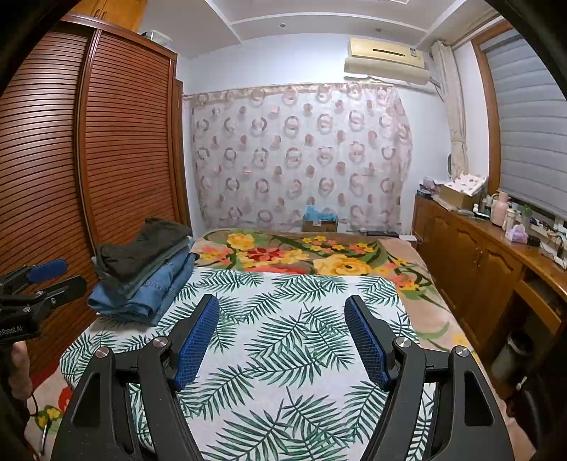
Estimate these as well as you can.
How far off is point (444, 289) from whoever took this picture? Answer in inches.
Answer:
53.7 in
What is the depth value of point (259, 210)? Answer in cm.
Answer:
224.9 cm
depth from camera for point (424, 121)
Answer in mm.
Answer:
1606 mm
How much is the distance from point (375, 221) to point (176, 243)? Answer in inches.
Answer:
77.3 in
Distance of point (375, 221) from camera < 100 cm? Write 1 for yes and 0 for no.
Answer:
0
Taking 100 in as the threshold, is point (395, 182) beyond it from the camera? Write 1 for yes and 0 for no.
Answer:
0
